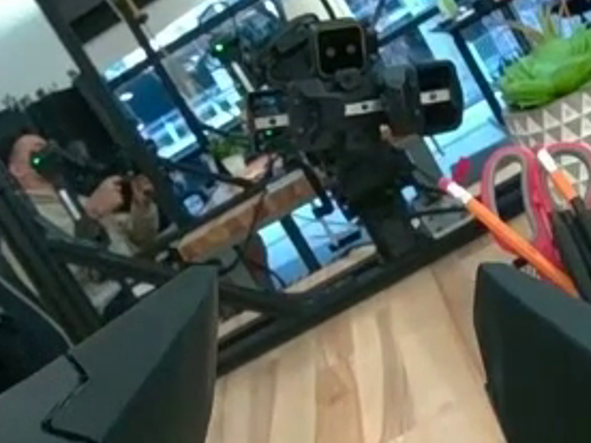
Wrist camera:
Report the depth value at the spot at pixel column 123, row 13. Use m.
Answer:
2.966
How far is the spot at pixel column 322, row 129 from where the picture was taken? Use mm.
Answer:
597
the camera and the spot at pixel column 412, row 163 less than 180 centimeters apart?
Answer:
yes
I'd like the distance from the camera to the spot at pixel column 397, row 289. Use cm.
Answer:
73.3
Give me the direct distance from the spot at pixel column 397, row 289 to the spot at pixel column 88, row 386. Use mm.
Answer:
679
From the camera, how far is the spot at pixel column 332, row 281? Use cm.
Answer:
79.9
